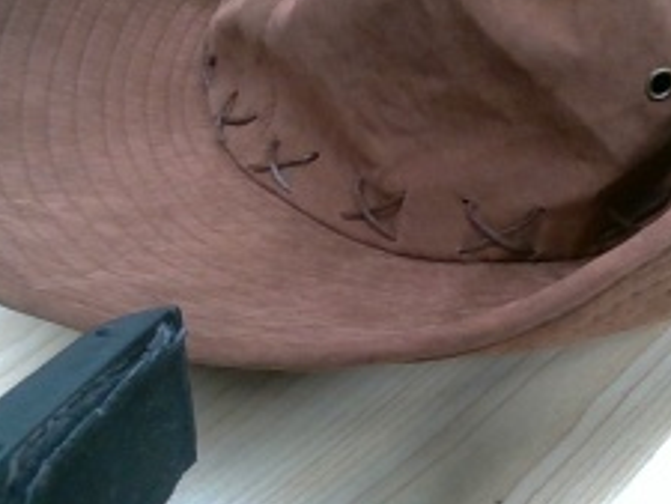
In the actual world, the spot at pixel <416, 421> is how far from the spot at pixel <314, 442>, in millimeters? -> 30 millimeters.
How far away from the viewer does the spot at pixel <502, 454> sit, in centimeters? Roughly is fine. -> 18 centimeters.
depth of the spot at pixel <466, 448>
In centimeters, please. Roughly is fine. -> 18 centimeters.
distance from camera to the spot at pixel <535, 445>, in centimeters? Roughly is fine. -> 18 centimeters.
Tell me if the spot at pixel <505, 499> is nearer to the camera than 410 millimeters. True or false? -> True.
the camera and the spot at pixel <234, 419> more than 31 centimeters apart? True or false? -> False.
